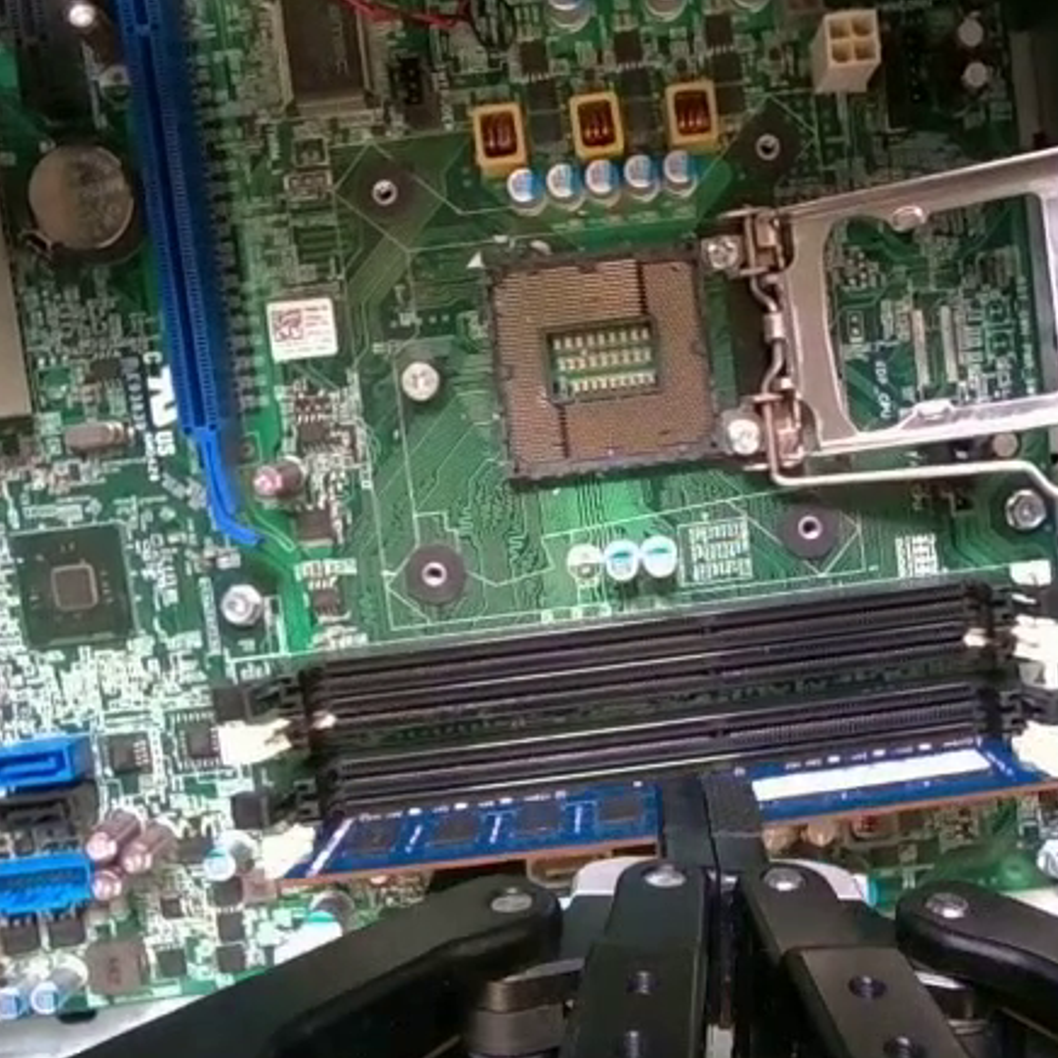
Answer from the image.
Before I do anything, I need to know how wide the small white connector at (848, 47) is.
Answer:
about 0.012 m
